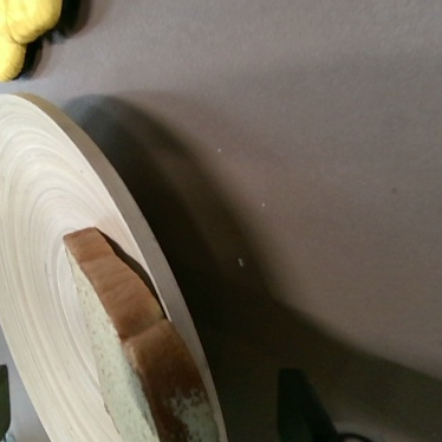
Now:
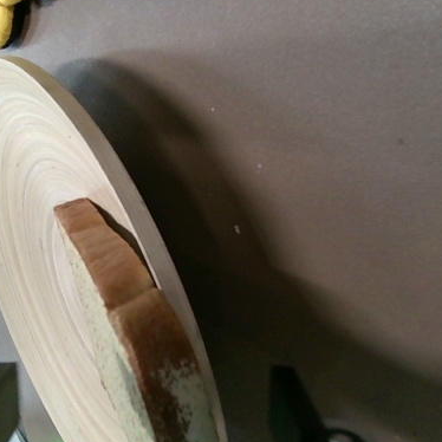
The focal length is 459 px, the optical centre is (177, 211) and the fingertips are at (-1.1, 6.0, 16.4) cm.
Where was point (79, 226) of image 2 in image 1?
[89, 256]
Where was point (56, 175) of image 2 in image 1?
[64, 204]
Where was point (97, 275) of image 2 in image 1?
[110, 307]
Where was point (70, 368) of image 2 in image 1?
[71, 390]
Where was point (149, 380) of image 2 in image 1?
[161, 408]
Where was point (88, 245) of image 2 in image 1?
[99, 276]
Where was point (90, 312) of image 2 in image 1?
[98, 339]
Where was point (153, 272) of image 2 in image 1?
[163, 304]
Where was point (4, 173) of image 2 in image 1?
[11, 199]
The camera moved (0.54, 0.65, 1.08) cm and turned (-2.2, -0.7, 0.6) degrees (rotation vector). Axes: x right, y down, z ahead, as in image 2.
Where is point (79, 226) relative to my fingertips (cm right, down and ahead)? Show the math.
In image 1: (89, 256)
Lens distortion: small
With the camera's turn undone = (89, 256) rotated by (2.2, 0.7, -0.6) degrees = (95, 239)
Parallax in x = 95 − 79 = 16 px
Pixels from centre = 95 − 177 = -82 px
Depth = (focal length × move right − pixels from centre × move ahead) / parallax = (459 × 0.54 − (-82) × 1.08) / 16 = (247.86 − (-88.56)) / 16 = 336.42 / 16 = 21.0 cm
Right of the camera = (x − centre x) × depth / focal length = (79 − 177) × 21.0 / 459 = -4.5 cm
Down from the camera = (y − centre y) × depth / focal length = (226 − 211) × 21.0 / 459 = 0.7 cm
From the fingertips = (right, down, depth) − fingertips = (-4.5, 0.7, 21.0) − (-1.1, 6.0, 16.4) = (-3.4, -5.3, 4.6) cm
Between the fingers? no
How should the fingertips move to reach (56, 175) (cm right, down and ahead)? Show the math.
In image 1: (64, 204)
Lens distortion: small
With the camera's turn undone = (64, 204) rotated by (2.2, 0.7, -0.6) degrees = (70, 188)
Parallax in x = 70 − 56 = 14 px
Pixels from centre = 70 − 177 = -107 px
Depth = (focal length × move right − pixels from centre × move ahead) / parallax = (459 × 0.54 − (-107) × 1.08) / 14 = (247.86 − (-115.56)) / 14 = 363.42 / 14 = 26.0 cm
Right of the camera = (x − centre x) × depth / focal length = (56 − 177) × 26.0 / 459 = -6.9 cm
Down from the camera = (y − centre y) × depth / focal length = (175 − 211) × 26.0 / 459 = -2.0 cm
From the fingertips = (right, down, depth) − fingertips = (-6.9, -2.0, 26.0) − (-1.1, 6.0, 16.4) = (-5.8, -8.0, 9.6) cm
Between the fingers? no
